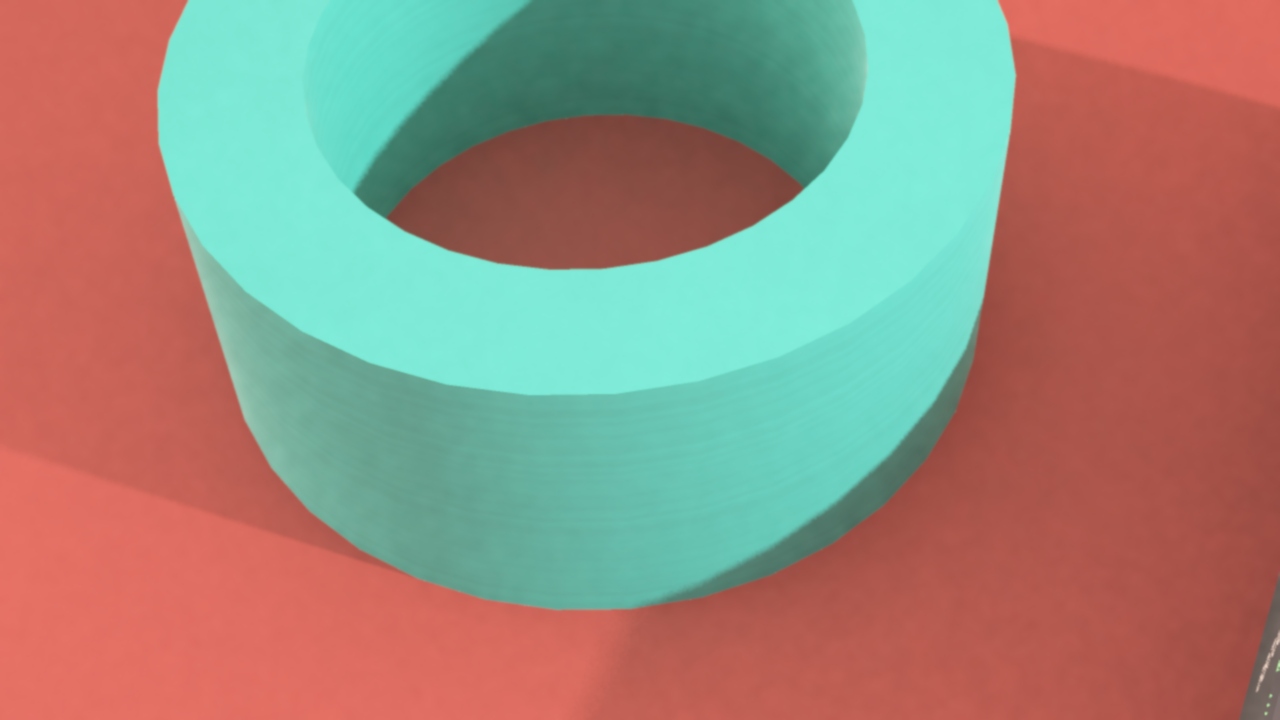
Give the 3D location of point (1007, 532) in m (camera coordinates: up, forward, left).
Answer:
(-0.024, 0.273, -0.051)

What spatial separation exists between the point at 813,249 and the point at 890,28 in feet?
0.14

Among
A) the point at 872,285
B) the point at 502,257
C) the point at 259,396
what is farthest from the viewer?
the point at 502,257

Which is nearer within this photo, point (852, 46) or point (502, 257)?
point (852, 46)

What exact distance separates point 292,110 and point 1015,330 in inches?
4.39

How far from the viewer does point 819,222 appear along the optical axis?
0.807 ft

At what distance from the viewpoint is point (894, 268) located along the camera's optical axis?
241 millimetres

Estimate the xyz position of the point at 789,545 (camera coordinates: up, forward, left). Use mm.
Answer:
(-25, 267, -20)

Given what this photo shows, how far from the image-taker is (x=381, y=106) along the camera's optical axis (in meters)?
0.30

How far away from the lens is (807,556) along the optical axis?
0.27 m

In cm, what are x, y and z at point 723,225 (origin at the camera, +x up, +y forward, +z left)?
(2.1, 31.1, -1.3)

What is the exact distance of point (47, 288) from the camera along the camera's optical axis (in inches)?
12.10

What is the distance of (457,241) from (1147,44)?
12.2 cm

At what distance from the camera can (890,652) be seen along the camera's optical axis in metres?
0.26

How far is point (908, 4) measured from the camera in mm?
270

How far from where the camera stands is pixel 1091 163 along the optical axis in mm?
317

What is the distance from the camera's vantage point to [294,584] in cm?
27.2

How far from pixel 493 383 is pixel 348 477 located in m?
0.04

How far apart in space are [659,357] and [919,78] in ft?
0.19

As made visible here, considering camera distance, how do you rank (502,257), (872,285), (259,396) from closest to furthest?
(872,285), (259,396), (502,257)

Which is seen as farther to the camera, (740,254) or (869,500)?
(869,500)

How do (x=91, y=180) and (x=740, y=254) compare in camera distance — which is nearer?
(x=740, y=254)
